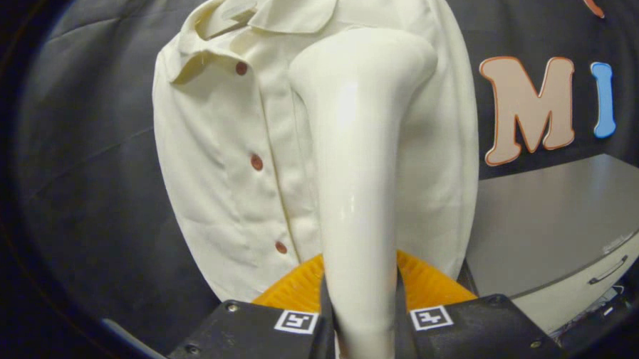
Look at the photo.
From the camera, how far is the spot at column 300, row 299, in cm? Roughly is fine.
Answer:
I'd say 9 centimeters.
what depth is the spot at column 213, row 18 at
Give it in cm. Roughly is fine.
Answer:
Roughly 20 centimeters from the viewpoint.
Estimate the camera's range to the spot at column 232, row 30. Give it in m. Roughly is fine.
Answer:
0.20 meters, roughly.
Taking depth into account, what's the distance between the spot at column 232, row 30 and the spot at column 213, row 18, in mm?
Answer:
approx 51 millimeters
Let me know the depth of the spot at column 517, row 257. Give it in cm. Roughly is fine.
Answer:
I'd estimate 18 centimeters.
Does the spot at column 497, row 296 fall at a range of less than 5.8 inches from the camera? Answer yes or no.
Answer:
Yes.
